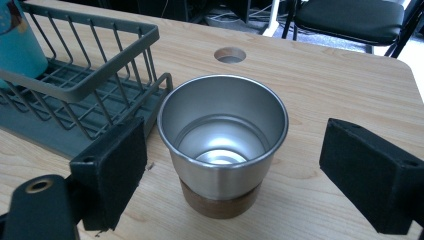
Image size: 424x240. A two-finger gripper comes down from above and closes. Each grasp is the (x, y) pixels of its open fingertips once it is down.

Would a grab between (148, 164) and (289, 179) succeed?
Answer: Yes

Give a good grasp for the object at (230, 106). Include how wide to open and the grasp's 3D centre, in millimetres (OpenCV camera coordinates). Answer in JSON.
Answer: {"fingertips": [[157, 140], [287, 143]], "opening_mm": 90, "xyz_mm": [7, 16, 151]}

